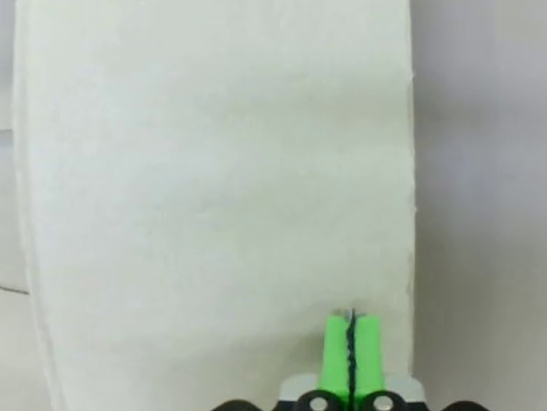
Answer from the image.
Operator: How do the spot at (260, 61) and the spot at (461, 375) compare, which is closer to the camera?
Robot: The spot at (260, 61) is nearer.
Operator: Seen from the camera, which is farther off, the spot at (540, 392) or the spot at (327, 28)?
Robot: The spot at (540, 392) is further away.
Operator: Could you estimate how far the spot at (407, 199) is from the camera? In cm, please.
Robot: About 13.0 centimeters.
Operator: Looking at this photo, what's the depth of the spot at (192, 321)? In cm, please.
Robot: Roughly 14.1 centimeters.
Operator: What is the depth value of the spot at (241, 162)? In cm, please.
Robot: Approximately 13.3 centimeters.
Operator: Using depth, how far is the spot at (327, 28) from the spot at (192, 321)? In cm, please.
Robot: It comes to 9.0 centimeters.
